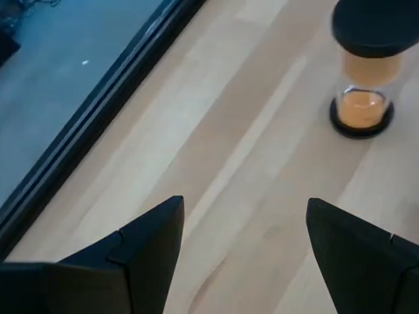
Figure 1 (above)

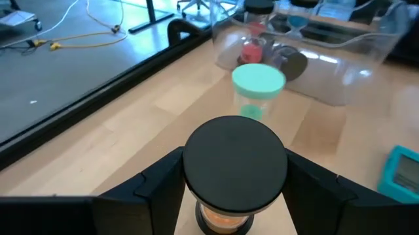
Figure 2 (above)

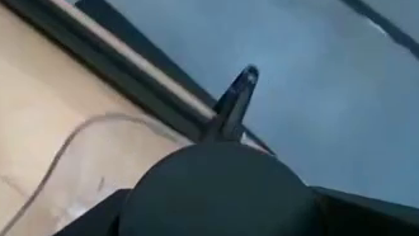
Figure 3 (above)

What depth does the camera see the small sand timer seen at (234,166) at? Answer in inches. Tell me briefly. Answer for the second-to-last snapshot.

About 3.6 inches.

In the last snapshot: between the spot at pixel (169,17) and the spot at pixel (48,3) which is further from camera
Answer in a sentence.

The spot at pixel (169,17) is deeper.

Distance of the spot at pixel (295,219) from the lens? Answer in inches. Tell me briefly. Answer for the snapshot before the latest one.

Depth: 3.4 inches.

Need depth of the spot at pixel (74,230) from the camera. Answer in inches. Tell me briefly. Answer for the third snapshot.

About 3.0 inches from the camera.

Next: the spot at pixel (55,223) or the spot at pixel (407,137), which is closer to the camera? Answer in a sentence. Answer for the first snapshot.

The spot at pixel (407,137) is in front.

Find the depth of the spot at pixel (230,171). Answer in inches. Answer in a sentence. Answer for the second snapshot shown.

It's roughly 3.6 inches from the lens.

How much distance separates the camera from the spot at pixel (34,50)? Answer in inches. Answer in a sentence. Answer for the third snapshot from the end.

The spot at pixel (34,50) sits about 85.9 inches away.

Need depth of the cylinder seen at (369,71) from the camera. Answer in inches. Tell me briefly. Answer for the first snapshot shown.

6.0 inches.

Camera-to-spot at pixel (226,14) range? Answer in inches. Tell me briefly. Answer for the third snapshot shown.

Roughly 58.2 inches.

